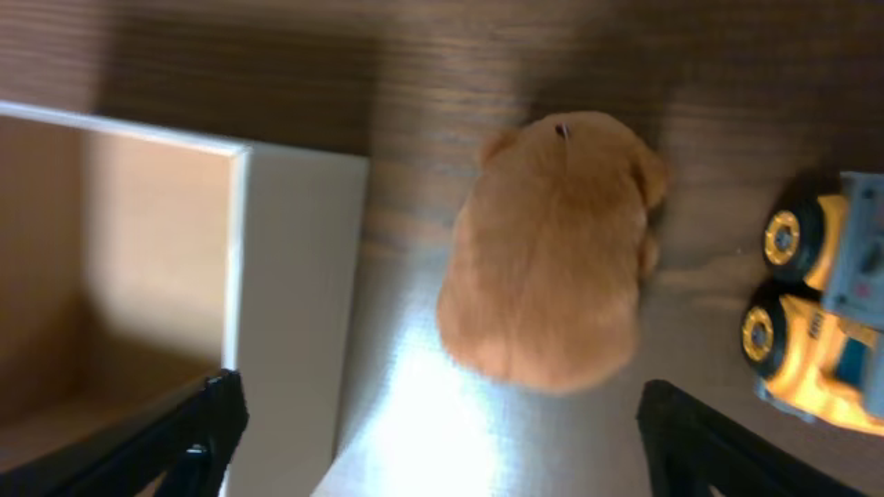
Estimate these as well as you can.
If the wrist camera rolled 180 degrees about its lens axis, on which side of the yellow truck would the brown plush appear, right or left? right
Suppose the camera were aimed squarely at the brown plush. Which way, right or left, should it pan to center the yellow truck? right
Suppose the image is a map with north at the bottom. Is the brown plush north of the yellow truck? no
